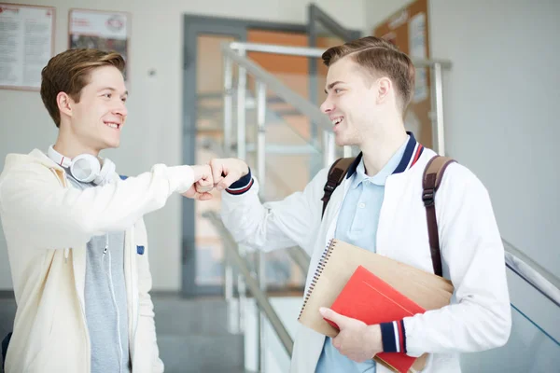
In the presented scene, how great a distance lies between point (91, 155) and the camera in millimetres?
1321

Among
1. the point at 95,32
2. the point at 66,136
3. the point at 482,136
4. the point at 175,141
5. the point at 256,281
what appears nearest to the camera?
the point at 66,136

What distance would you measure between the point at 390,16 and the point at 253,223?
2.78 m

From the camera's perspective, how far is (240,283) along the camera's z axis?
263 centimetres

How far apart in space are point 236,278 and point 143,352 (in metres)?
1.59

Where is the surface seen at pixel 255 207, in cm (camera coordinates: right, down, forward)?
(-7, 6, 148)

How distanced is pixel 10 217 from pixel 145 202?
292 mm

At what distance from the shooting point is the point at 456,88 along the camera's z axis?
3135 mm

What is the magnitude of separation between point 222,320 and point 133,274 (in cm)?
148

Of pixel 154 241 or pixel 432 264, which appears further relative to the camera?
pixel 154 241

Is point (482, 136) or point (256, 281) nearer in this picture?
point (256, 281)

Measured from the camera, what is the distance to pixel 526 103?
2600 mm

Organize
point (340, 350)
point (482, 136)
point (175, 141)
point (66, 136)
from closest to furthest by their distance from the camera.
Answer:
point (340, 350), point (66, 136), point (482, 136), point (175, 141)

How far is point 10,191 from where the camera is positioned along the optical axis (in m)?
1.12

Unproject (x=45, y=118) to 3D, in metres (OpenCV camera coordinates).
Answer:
(-0.69, -0.20, 1.56)

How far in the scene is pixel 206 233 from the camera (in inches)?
143

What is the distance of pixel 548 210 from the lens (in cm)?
240

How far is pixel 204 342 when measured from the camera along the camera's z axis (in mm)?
2264

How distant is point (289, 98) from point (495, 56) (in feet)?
4.83

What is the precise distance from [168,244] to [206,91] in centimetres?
109

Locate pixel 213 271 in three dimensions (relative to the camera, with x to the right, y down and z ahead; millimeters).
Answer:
(-447, 572, 3580)

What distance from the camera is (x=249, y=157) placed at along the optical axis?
2479mm

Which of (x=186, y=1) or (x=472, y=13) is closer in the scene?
(x=472, y=13)
